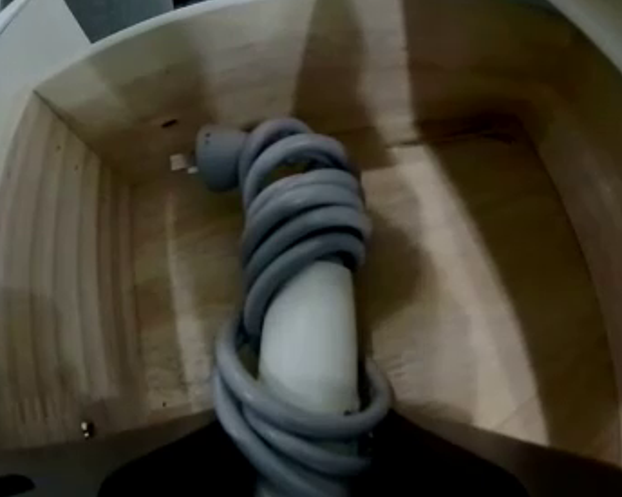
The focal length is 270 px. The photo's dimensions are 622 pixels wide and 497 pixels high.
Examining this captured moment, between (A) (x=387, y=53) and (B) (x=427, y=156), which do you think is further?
(B) (x=427, y=156)

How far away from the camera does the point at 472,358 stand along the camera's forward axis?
0.108 meters

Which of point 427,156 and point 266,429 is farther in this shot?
point 427,156

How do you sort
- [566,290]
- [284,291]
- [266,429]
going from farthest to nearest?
1. [566,290]
2. [284,291]
3. [266,429]

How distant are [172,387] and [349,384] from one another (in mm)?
82

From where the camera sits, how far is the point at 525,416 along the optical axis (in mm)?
97

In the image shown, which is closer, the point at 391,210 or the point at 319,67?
the point at 319,67

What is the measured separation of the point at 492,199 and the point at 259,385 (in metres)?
0.146

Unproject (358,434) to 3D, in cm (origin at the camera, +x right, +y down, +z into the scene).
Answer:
(1.5, 5.8, 7.3)

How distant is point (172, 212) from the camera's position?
0.135 meters

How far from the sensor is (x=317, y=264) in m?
0.095

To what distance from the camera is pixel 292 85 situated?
0.116m

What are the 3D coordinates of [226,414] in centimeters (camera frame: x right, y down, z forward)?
(-2.6, 5.0, 7.2)

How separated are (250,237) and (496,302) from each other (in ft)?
0.383

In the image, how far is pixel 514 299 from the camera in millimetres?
115

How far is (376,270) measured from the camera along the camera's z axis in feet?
0.405

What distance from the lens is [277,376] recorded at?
0.083 metres

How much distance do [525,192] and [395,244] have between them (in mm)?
89

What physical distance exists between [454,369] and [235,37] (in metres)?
0.164

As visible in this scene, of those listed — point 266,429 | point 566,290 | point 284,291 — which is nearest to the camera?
point 266,429

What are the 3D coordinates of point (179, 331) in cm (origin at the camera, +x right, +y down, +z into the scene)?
(-6.1, 3.7, 11.5)

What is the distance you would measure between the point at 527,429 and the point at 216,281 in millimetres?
168

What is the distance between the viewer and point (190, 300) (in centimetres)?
12.0
